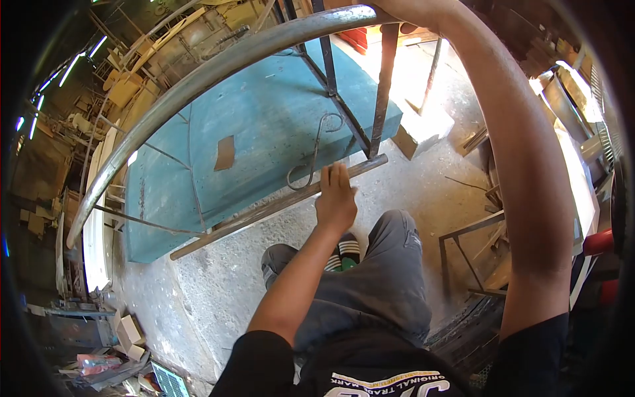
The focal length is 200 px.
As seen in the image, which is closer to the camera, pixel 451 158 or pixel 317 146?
pixel 317 146

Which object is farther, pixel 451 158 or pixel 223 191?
pixel 451 158

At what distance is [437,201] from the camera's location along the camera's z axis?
39.97 inches

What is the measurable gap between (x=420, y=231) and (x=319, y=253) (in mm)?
794

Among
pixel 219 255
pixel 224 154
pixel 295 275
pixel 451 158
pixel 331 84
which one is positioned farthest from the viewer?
pixel 219 255

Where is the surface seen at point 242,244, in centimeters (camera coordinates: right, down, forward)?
(-46.3, 22.4, 118.1)

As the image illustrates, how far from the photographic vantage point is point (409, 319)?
41.0cm

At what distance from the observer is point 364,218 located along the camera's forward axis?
3.602ft

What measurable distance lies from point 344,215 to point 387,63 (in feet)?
1.03

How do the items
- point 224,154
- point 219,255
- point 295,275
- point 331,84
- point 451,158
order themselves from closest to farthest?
point 295,275
point 331,84
point 224,154
point 451,158
point 219,255

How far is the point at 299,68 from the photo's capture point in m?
0.63

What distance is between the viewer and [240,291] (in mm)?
1110

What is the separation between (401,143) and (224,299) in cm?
146.9

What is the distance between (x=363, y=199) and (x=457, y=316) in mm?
892

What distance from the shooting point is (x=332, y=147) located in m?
0.56

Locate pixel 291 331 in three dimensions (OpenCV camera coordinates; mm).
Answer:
(-46, 222, 315)

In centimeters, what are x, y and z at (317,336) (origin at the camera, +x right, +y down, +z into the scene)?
(0.0, 32.1, 43.8)

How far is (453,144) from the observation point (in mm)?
1046

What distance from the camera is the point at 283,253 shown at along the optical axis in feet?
2.16

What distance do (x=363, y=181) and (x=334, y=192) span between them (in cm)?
71.0

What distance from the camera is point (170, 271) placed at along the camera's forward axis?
1386mm

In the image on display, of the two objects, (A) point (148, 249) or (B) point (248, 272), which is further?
(B) point (248, 272)

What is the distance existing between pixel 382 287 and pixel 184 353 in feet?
6.08
